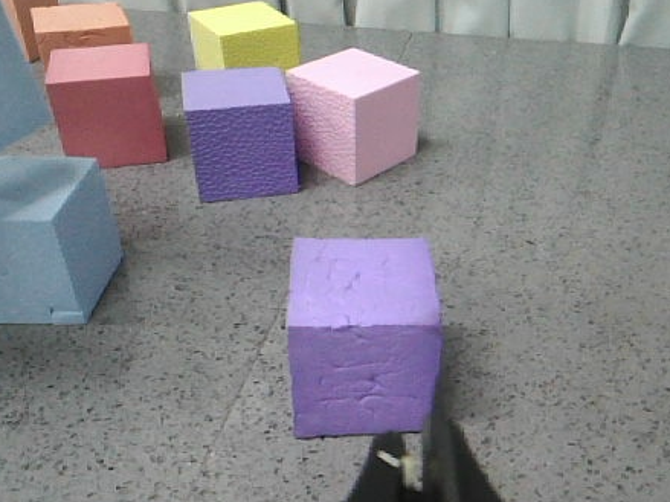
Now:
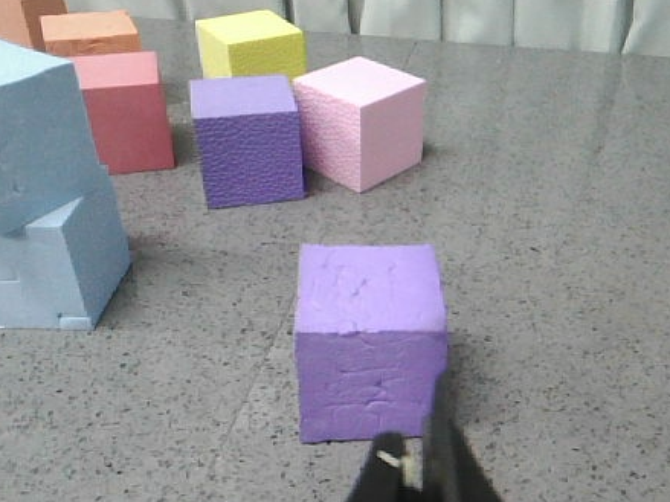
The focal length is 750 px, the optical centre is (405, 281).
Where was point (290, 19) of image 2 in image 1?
[284, 10]
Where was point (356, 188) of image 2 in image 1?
[350, 181]
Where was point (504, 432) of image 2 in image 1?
[499, 427]
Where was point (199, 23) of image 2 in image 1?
[192, 15]
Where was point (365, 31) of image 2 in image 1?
[360, 22]
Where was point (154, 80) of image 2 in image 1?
[146, 72]
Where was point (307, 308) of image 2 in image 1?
[300, 302]
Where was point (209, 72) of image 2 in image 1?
[202, 64]
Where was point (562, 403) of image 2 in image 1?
[558, 397]
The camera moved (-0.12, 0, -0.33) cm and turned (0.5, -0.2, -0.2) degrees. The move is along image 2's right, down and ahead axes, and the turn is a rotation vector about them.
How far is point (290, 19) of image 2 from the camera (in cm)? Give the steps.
Same point in image 1: (284, 10)
Lens distortion: small
With the camera's turn undone = (284, 10) rotated by (-0.5, 0.2, 0.2) degrees = (288, 17)
Shift in x = 288 - 290 = -2 px, too small to triangulate
Depth ≈ 75.2 cm
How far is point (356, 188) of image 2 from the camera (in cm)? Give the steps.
Same point in image 1: (350, 181)
Lens distortion: small
With the camera's turn undone = (350, 181) rotated by (-0.5, 0.2, 0.2) degrees = (353, 187)
Shift in x = 353 - 356 = -3 px, too small to triangulate
Depth ≈ 48.2 cm
